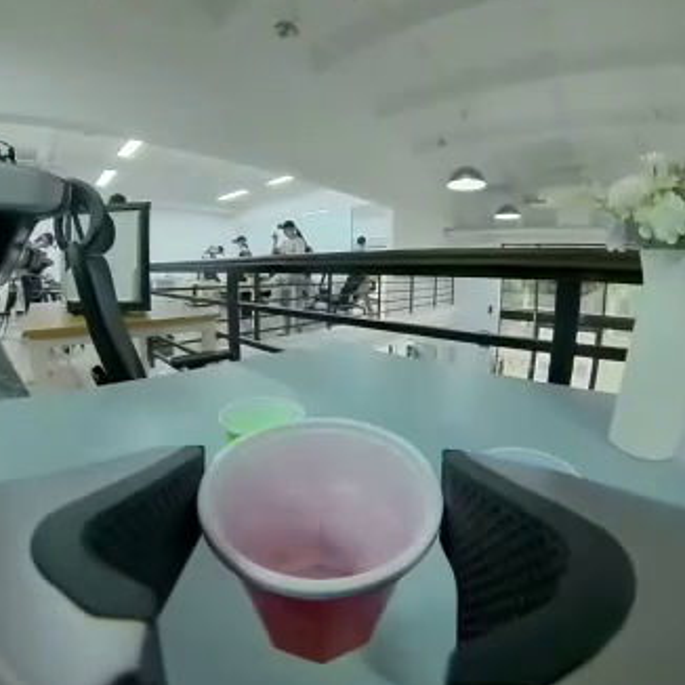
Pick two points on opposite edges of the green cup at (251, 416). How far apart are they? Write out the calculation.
Physical span ≈ 7.0 cm
Opposite edges: (221, 426), (295, 402)
Apparent span = sqrt((295 - 221)^2 + (426 - 402)^2) = 78 px
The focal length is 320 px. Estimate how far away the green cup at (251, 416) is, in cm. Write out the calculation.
Distance from the camera = focal length * physical span / apparent span = 320 * 7.0 / 78 = 28.7 cm
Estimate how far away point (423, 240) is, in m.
6.514
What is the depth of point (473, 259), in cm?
77.1
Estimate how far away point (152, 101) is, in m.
2.621
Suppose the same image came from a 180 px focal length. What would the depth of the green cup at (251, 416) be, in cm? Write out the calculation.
Distance from the camera = focal length * physical span / apparent span = 180 * 7.0 / 78 = 16.2 cm
